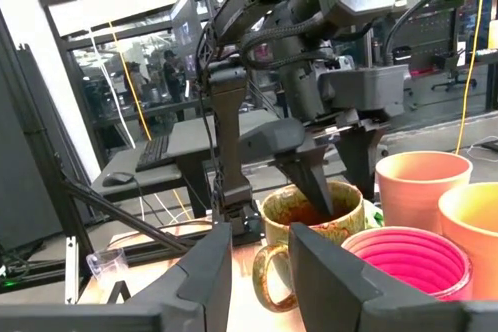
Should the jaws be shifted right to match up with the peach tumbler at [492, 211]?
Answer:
yes
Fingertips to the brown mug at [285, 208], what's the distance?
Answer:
27.4 centimetres
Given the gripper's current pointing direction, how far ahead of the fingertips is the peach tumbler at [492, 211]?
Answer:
14.7 centimetres
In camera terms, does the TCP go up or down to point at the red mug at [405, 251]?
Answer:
down
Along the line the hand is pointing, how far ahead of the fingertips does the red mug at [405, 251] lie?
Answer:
13.2 centimetres
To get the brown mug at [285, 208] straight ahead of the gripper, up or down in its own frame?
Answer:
down
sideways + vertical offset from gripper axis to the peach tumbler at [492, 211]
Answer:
right by 20.7 centimetres; down by 6.4 centimetres
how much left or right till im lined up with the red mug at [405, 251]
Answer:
right by 13.1 centimetres
